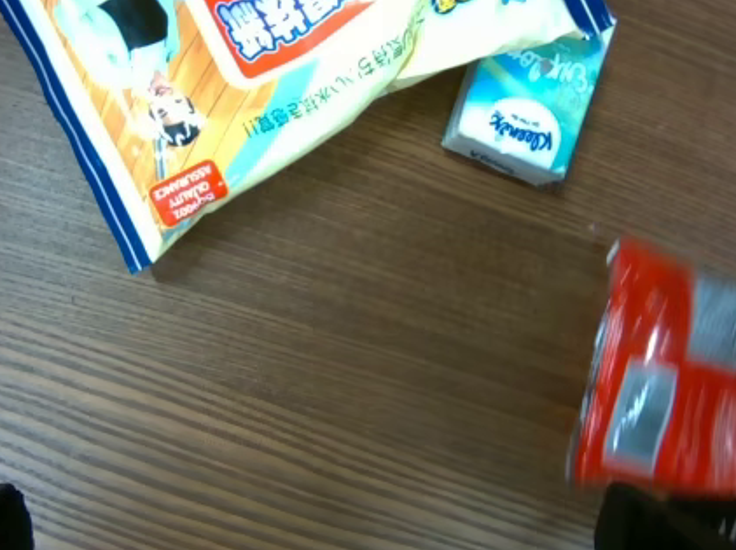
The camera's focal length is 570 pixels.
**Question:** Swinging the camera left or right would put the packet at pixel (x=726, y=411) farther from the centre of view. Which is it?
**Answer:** Left.

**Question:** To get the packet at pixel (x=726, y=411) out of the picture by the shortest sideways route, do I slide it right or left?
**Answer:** Right.

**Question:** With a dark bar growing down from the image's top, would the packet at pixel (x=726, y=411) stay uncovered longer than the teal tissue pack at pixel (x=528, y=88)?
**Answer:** Yes.

